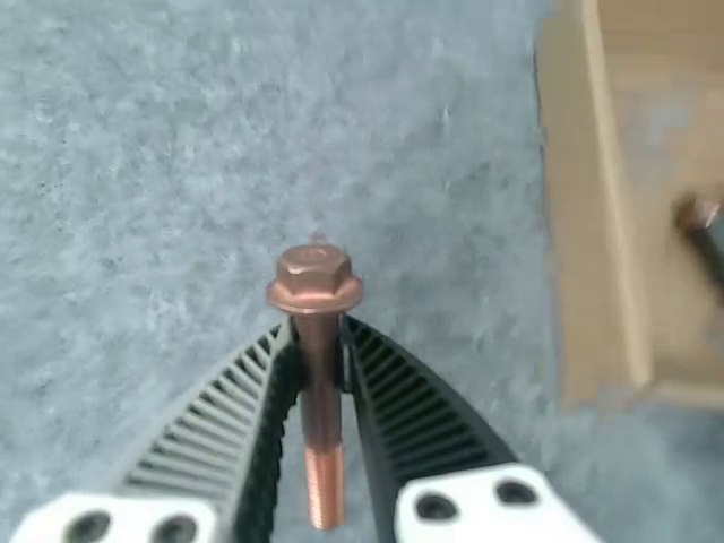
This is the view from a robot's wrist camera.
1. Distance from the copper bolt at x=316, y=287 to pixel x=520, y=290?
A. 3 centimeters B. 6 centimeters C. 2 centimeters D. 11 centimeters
D
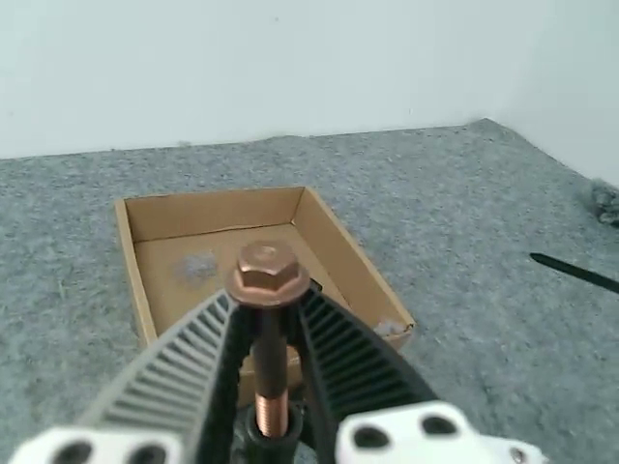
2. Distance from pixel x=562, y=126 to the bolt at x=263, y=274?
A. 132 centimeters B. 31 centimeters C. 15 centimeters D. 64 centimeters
D
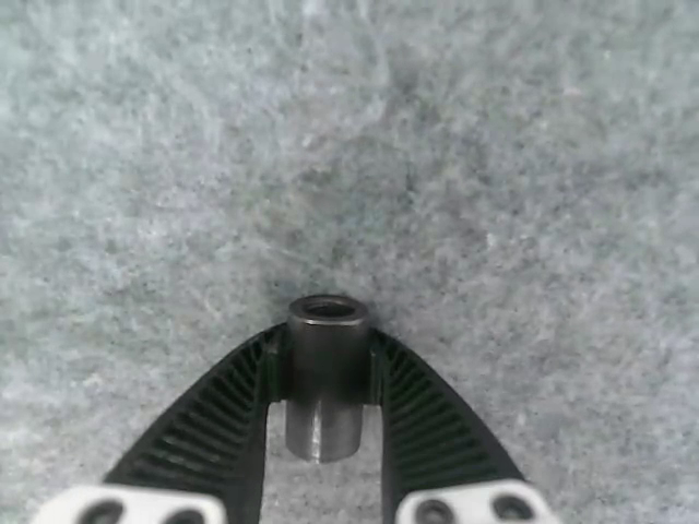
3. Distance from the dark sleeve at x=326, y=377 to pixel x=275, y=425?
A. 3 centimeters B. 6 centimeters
A
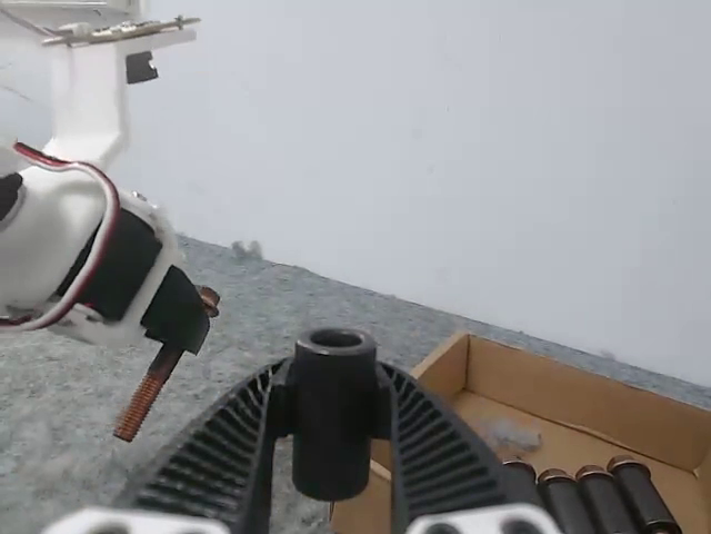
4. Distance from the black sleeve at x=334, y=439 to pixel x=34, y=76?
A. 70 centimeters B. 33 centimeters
A
